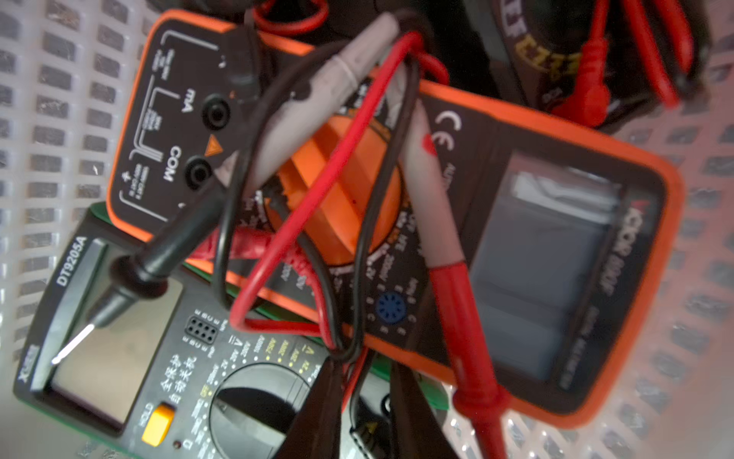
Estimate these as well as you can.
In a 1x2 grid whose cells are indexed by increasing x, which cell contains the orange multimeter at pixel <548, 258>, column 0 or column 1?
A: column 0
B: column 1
B
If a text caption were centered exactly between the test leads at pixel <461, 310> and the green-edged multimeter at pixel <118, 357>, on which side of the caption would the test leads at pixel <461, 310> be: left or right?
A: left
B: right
B
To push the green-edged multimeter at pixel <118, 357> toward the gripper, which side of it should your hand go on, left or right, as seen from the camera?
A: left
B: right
A
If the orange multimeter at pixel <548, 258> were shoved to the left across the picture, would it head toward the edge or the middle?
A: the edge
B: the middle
B
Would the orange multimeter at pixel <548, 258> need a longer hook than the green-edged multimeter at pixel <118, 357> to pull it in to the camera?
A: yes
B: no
B
